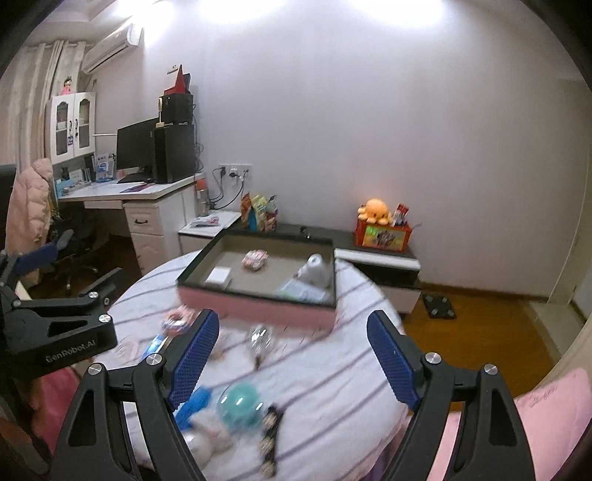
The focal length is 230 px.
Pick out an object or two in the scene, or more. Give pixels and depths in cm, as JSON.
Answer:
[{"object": "low cabinet", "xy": [377, 259], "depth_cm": 121.7}, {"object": "teal ball", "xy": [238, 405], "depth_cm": 21.9}]

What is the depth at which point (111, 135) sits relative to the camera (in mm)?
1456

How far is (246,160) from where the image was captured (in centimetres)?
141.3

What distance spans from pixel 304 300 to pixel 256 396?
164 millimetres

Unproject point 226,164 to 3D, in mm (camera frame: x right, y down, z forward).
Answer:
(-446, -616, 1445)

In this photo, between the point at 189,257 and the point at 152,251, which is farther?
the point at 152,251

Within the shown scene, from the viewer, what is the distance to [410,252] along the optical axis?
1301 mm

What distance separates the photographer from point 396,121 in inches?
44.22

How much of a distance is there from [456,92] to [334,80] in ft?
2.71

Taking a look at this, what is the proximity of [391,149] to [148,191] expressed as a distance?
1.47 meters

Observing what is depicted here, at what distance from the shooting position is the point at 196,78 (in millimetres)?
1157

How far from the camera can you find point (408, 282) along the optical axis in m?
1.21

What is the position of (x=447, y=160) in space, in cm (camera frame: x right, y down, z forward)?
(102.8, -61.3, 115.1)

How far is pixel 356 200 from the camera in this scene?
1421 millimetres

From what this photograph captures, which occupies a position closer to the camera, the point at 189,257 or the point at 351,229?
the point at 189,257

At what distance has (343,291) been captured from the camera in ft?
1.50

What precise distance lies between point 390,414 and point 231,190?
155.5 centimetres

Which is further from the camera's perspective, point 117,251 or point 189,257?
point 117,251
